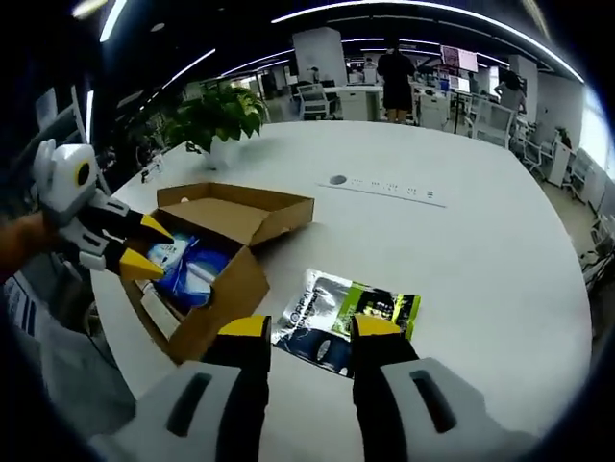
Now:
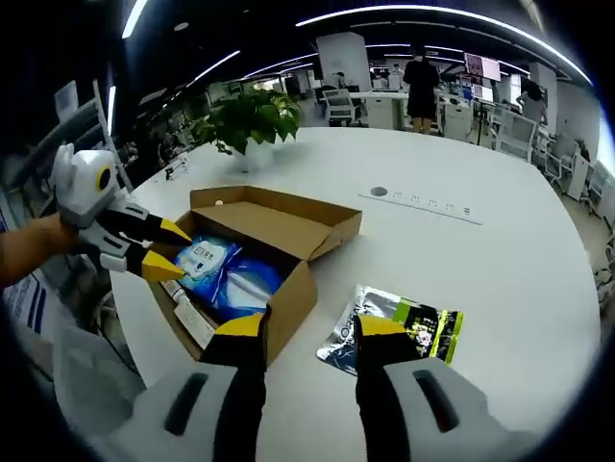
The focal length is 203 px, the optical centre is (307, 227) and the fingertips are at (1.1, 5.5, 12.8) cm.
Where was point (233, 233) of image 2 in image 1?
[192, 226]
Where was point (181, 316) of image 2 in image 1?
[146, 305]
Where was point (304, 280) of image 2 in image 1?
[249, 266]
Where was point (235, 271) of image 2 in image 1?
[192, 262]
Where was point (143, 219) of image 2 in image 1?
[124, 216]
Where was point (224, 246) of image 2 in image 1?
[185, 240]
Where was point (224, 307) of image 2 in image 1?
[182, 294]
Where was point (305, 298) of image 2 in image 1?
[252, 284]
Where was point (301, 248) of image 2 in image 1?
[244, 234]
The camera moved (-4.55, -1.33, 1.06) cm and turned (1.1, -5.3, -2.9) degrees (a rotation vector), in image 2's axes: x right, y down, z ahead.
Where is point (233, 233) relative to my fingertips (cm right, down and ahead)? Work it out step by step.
In image 1: (192, 226)
Lens distortion: too large to triangulate
Depth by eye ≈ 28.8 cm
Right of the camera ≈ -11.2 cm
Down from the camera ≈ 0.9 cm
Offset = (right, down, depth) - fingertips = (-11.2, 0.9, 28.8) - (1.1, 5.5, 12.8) = (-12.3, -4.6, 16.0) cm
If I closed now, would that point be between the fingertips? no
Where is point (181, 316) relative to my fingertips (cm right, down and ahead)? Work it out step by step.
In image 1: (146, 305)
Lens distortion: too large to triangulate
Depth by eye ≈ 20.2 cm
Right of the camera ≈ -16.0 cm
Down from the camera ≈ 11.2 cm
Offset = (right, down, depth) - fingertips = (-16.0, 11.2, 20.2) - (1.1, 5.5, 12.8) = (-17.1, 5.7, 7.4) cm
If I closed now, would that point be between the fingertips? no
